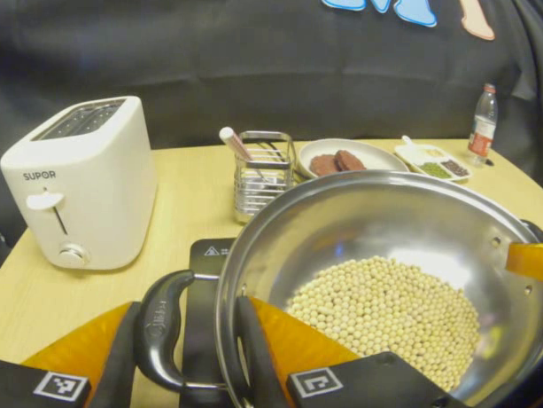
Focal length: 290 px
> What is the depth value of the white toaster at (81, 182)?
~0.210 meters
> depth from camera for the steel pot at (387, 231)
~0.262 meters
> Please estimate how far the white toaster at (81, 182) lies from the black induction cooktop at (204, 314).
~0.173 meters
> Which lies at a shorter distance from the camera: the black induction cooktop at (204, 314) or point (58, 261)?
the black induction cooktop at (204, 314)
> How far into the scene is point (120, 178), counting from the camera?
~0.254 meters
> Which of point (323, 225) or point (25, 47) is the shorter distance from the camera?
point (323, 225)
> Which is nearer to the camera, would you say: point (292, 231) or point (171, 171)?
point (292, 231)
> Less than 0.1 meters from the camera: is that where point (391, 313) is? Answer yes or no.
no
